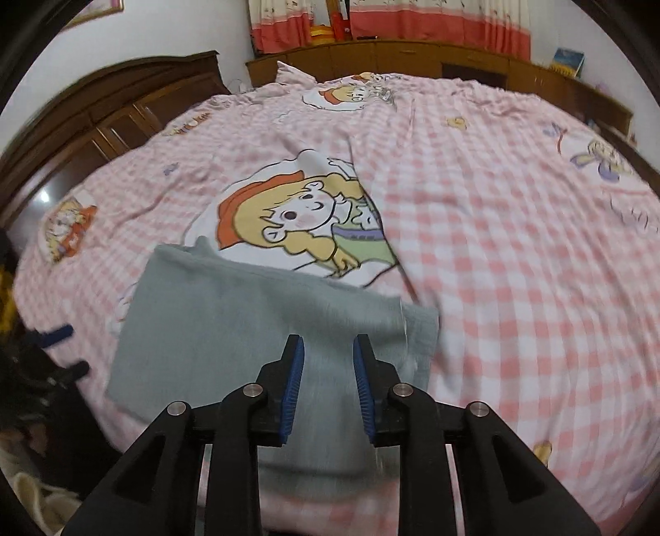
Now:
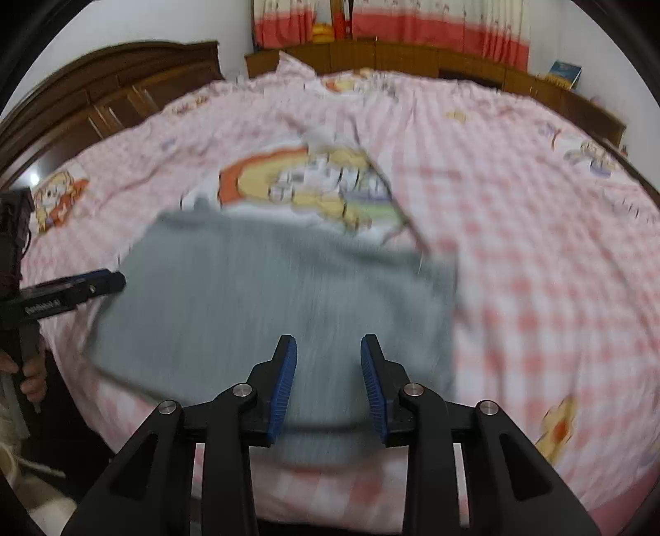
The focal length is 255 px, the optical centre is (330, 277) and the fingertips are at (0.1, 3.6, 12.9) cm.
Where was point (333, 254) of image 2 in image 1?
[320, 299]
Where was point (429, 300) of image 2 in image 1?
[410, 346]
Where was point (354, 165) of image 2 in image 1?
[348, 192]
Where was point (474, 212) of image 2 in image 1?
[467, 243]
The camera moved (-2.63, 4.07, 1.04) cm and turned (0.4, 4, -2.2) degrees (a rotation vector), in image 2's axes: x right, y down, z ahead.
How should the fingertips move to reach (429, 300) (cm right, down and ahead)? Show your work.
Same point in image 1: (410, 346)
Lens distortion: too large to triangulate
Depth by eye ≈ 14.6 cm
Right of the camera ≈ 6.0 cm
Down from the camera ≈ 1.4 cm
Offset = (right, down, depth) - fingertips = (6.0, 1.4, 14.6) - (0.1, 3.6, 12.9) = (5.9, -2.2, 1.7) cm
Would the fingertips close on that exact spot? no
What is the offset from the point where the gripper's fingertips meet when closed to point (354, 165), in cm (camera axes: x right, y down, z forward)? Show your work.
Same point in image 1: (348, 192)
Lens distortion: too large to triangulate
Depth by eye ≈ 30.8 cm
Right of the camera ≈ 3.1 cm
Down from the camera ≈ -14.6 cm
Offset = (right, down, depth) - fingertips = (3.1, -14.6, 30.8) - (0.1, 3.6, 12.9) = (3.0, -18.2, 17.9) cm
Would the fingertips close on that exact spot? no
